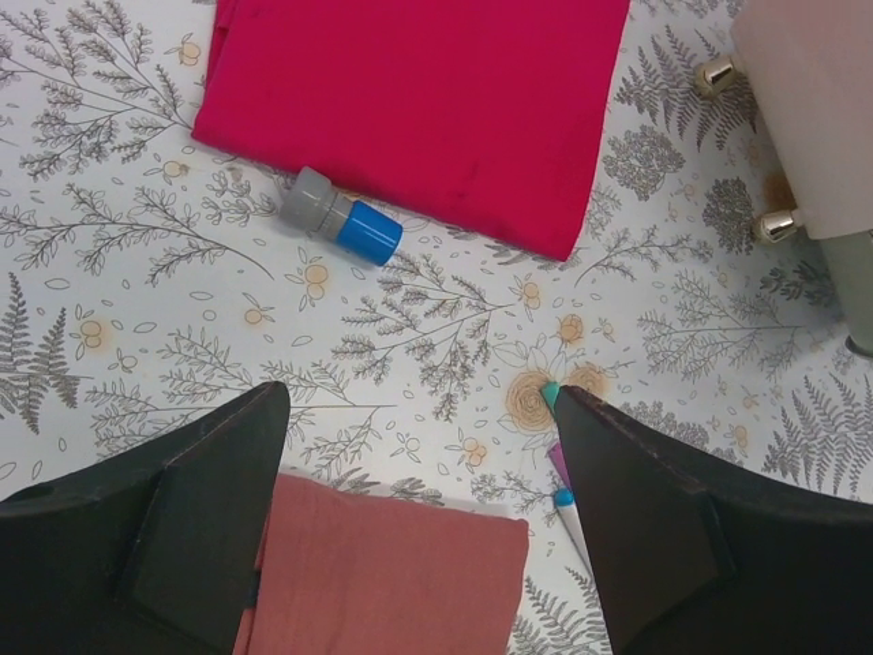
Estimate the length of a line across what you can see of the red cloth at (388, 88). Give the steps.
Actual size ≈ 24.8 cm
Edges: (210, 52), (600, 131)
Apparent size = √((600 − 210)² + (131 − 52)²) = 398 px
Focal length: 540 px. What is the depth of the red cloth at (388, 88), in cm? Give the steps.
Depth = focal length × actual size / apparent size = 540 × 24.8 / 398 = 33.6 cm
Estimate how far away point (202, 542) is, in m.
0.095
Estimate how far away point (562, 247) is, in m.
0.348
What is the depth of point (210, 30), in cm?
29.9
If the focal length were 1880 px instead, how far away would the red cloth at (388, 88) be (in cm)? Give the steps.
Depth = focal length × actual size / apparent size = 1880 × 24.8 / 398 = 117.1 cm
